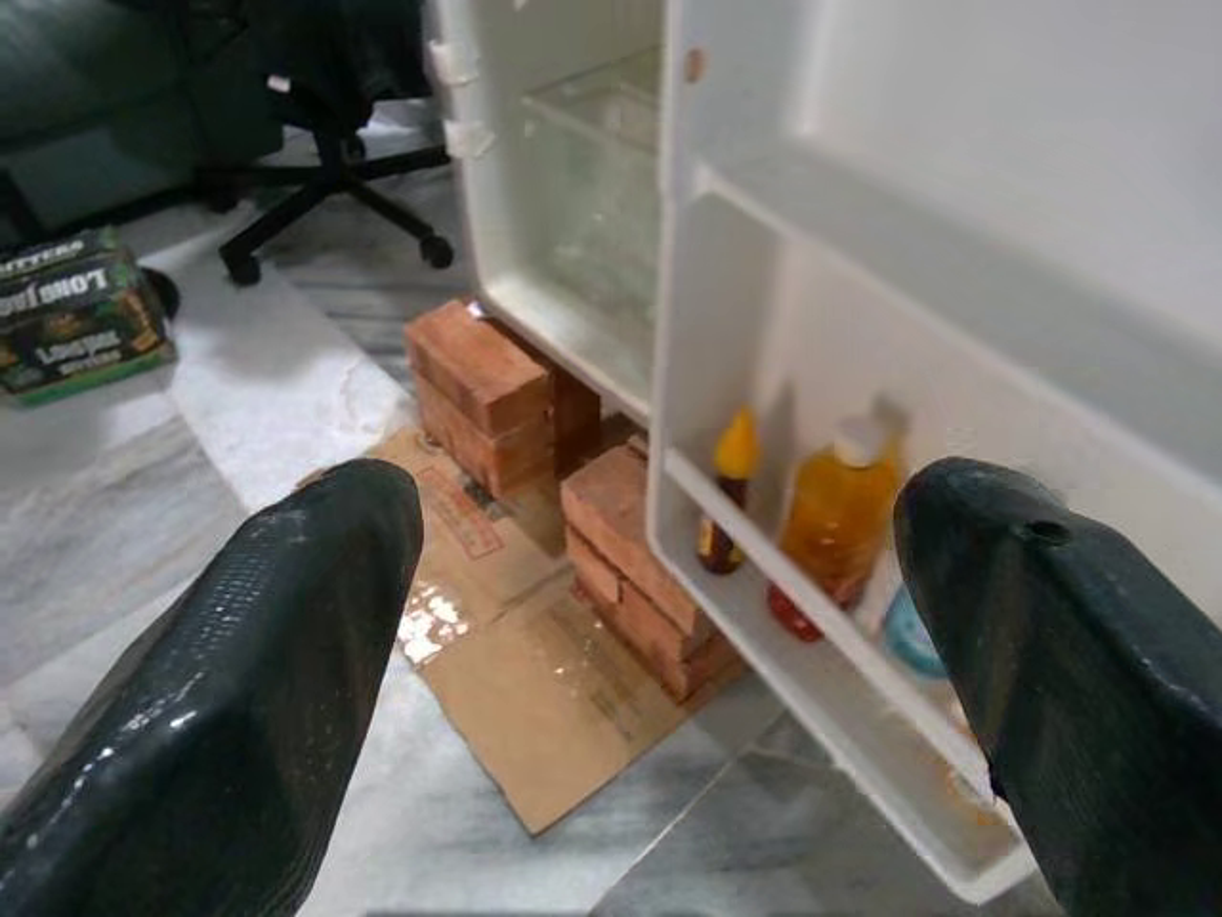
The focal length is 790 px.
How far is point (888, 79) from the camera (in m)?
0.365
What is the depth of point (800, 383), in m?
0.524
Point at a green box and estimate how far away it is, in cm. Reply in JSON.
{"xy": [75, 312], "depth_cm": 115.2}
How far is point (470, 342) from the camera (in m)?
0.970
